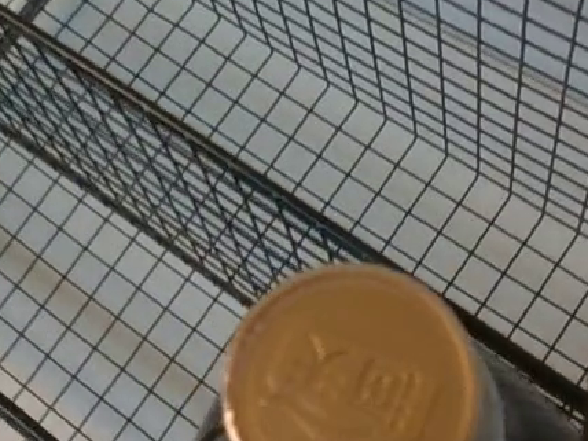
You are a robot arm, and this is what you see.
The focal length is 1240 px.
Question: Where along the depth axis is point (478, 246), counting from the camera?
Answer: About 45.3 cm

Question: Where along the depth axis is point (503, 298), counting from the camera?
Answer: About 44.5 cm

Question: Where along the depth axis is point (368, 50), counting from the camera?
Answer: About 46.9 cm

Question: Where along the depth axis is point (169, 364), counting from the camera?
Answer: About 46.0 cm

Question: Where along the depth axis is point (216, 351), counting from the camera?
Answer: About 45.8 cm

